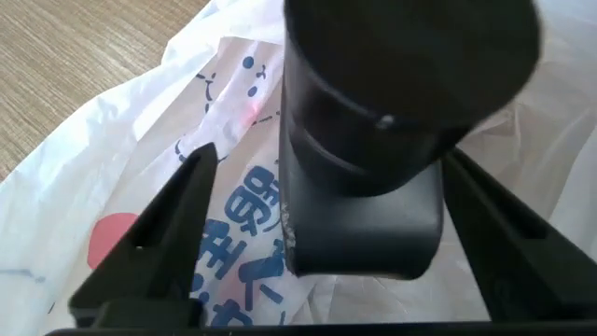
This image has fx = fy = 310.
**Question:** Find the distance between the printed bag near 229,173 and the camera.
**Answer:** 6 inches

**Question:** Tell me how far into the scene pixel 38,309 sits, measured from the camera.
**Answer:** 4 inches

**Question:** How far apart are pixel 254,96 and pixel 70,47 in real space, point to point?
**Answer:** 6 inches

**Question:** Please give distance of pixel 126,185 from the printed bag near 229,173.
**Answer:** 2 inches

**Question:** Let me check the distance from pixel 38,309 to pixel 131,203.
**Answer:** 2 inches

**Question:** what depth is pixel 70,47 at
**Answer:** 8 inches

